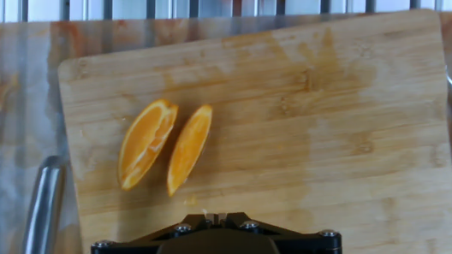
Width-wise, the orange at [149, 131] comes in at 1.3 inches.
The estimated length of the orange at [149, 131] is 3.1 inches.
The z-distance from the camera to the orange at [149, 131] is 12.5 inches.
